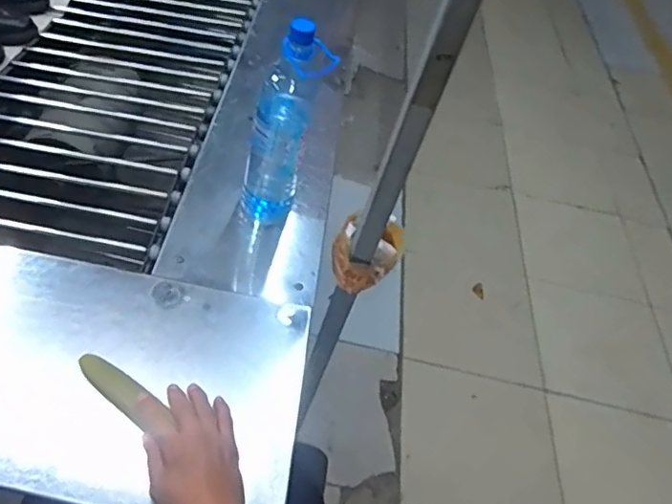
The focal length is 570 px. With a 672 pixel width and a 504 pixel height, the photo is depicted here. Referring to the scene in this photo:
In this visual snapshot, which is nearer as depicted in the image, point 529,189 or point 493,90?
point 529,189

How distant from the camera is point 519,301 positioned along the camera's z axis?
1.838 meters

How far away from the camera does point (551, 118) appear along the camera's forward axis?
2393 millimetres

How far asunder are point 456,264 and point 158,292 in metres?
1.259

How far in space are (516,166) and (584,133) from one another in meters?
0.364

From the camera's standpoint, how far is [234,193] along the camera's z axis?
34.91 inches

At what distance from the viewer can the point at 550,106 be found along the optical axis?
95.53 inches

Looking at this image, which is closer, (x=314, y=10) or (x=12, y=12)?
(x=12, y=12)

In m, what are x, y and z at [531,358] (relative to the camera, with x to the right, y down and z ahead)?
(0.530, 0.292, 1.725)

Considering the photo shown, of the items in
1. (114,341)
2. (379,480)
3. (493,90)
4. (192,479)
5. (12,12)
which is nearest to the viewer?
(192,479)

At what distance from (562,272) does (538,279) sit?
0.078 metres

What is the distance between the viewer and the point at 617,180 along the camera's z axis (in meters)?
2.236

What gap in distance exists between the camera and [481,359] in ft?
5.617

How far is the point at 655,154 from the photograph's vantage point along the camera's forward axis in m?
2.306

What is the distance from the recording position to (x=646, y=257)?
79.83 inches

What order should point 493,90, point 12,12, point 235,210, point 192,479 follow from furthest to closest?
point 493,90, point 12,12, point 235,210, point 192,479

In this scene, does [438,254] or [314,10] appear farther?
[438,254]

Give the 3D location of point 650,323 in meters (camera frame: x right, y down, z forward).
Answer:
(0.900, 0.203, 1.862)

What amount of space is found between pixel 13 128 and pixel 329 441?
1008mm

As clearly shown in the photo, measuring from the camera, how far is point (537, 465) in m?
1.561

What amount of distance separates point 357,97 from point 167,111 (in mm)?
1477

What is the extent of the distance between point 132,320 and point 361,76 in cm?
198.9

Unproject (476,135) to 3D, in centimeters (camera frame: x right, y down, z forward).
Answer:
(51.7, -44.7, 225.8)
